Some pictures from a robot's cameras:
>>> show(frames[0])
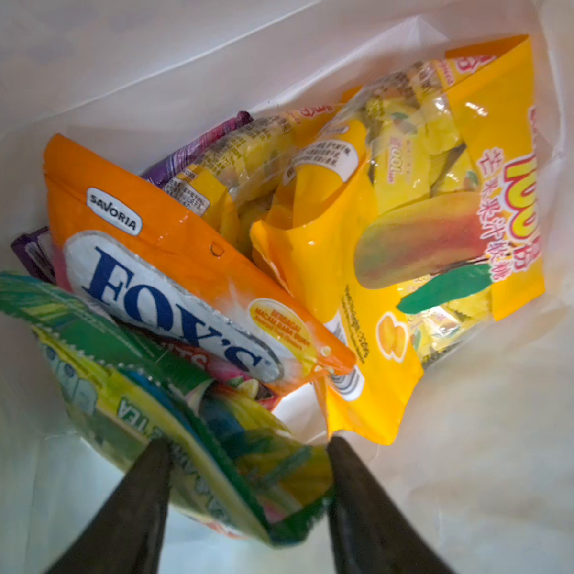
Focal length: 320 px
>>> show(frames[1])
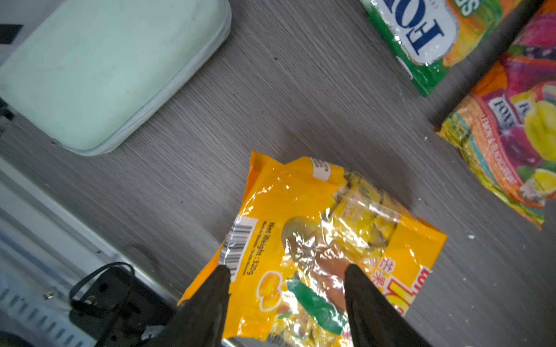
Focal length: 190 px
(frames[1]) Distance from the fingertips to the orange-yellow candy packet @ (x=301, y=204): 49 mm.
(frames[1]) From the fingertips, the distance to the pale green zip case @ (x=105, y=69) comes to 177 mm.
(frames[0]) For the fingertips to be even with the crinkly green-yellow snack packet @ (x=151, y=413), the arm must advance 5 mm.
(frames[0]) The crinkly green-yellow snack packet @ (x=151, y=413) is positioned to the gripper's left.
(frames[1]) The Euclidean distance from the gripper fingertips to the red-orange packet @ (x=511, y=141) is 217 mm.
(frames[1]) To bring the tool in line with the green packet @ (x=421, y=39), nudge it right.
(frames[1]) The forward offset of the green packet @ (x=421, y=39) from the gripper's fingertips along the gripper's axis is 116 mm.
